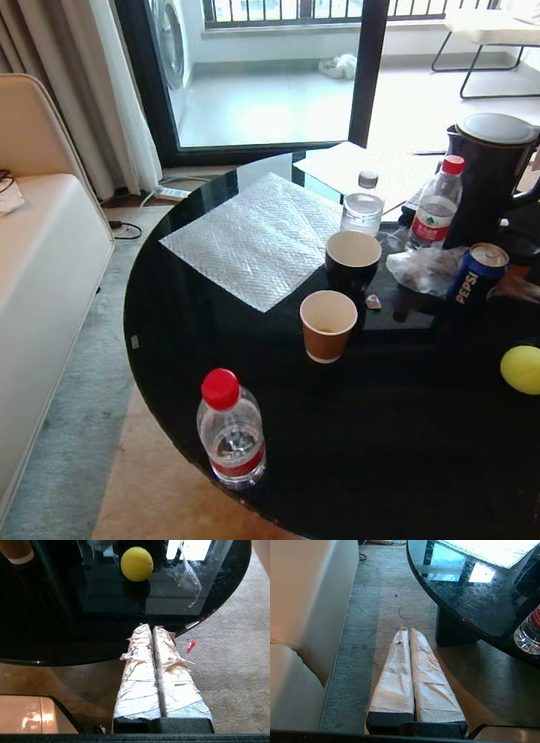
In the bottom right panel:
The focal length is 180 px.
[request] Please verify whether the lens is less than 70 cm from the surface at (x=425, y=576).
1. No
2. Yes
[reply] 2
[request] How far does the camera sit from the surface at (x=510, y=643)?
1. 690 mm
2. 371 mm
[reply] 2
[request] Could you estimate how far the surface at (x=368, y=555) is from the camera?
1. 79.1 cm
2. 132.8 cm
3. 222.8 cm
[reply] 2
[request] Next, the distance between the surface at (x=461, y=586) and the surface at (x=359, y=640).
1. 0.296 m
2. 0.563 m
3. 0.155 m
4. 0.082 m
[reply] 2
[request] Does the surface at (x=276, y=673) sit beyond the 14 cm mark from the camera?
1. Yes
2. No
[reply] 1
